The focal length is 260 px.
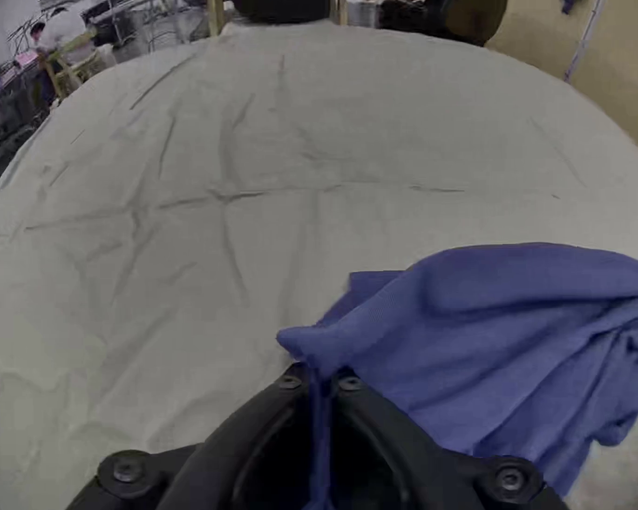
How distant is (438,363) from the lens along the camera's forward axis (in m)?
0.12

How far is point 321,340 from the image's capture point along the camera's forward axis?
0.12 meters

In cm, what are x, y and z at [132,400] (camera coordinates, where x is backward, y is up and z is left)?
(-12.1, -9.0, 11.5)

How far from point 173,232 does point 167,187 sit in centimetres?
5.6

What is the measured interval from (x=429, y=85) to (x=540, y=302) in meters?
0.36

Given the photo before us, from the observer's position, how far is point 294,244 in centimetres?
17.8

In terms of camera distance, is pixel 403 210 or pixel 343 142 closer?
pixel 403 210

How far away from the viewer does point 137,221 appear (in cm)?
18.9

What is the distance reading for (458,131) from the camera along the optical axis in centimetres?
26.1

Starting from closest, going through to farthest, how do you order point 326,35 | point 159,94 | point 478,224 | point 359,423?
point 359,423 < point 478,224 < point 159,94 < point 326,35

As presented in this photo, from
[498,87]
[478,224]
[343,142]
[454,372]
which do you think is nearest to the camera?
[454,372]

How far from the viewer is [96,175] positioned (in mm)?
224

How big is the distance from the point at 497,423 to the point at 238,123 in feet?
1.10

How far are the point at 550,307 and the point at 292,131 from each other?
0.27 meters

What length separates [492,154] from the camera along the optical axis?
243 mm

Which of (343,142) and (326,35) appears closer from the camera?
(343,142)

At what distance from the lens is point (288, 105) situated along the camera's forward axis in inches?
10.94

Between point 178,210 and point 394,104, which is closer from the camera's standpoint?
point 178,210

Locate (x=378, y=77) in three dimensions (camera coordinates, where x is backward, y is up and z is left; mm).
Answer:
(-334, 267, -88)

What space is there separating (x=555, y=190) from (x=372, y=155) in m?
0.23

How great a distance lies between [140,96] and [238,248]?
1.301 ft

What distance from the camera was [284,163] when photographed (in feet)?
0.73

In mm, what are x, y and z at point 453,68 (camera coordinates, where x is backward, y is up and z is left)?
(-403, 377, -271)
